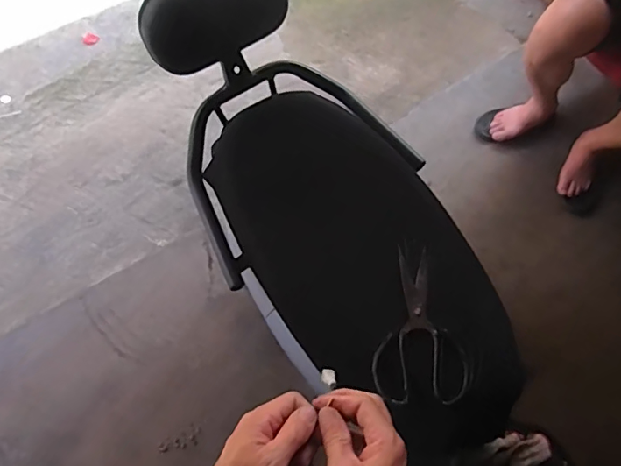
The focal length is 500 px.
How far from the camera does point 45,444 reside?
144.7cm

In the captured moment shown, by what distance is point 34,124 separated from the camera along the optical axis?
2.099m

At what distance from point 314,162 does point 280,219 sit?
4.10 inches

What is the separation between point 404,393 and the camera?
0.656m

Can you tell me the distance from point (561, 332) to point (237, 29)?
4.075 ft

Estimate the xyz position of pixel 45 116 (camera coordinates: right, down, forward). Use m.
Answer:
(-1.100, -0.487, 2.130)

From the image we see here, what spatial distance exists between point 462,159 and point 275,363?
3.120ft

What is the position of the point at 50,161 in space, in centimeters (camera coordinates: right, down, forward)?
(-97.8, -26.9, 192.6)

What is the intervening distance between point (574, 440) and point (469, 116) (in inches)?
47.51

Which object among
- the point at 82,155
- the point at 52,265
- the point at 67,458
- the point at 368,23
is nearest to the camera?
the point at 67,458

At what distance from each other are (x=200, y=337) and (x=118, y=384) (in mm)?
266

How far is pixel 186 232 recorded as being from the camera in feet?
5.460

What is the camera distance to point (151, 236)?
1.693m

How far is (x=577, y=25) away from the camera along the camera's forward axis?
1271 mm

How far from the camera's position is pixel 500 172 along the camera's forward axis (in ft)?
5.587

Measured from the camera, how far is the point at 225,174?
823mm

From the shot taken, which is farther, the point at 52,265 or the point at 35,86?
the point at 35,86

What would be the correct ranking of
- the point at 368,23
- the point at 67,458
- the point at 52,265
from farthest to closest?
the point at 368,23 → the point at 52,265 → the point at 67,458

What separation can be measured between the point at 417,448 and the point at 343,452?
0.981 feet

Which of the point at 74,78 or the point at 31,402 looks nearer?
the point at 31,402

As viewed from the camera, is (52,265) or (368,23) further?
(368,23)

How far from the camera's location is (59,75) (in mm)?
2313

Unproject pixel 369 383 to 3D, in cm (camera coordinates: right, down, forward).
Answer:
(7.9, 20.1, 66.0)
